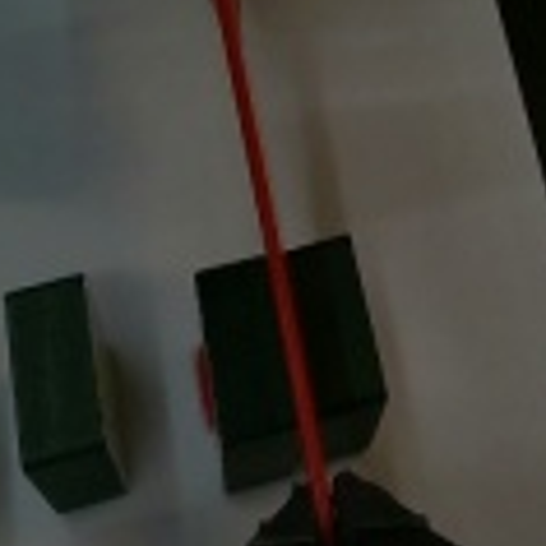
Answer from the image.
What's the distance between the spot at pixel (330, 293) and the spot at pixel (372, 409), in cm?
2.4 centimetres

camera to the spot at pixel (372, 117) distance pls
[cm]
24.3 centimetres

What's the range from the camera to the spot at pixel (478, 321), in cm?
21.5 centimetres

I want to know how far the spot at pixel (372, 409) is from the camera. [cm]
17.1 centimetres

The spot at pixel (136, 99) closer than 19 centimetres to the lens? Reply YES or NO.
NO

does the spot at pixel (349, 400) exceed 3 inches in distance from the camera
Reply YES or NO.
YES

